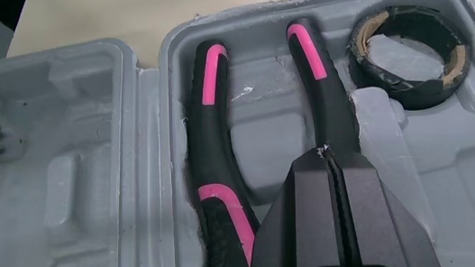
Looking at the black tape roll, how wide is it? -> 43 millimetres
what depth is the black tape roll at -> 137 millimetres
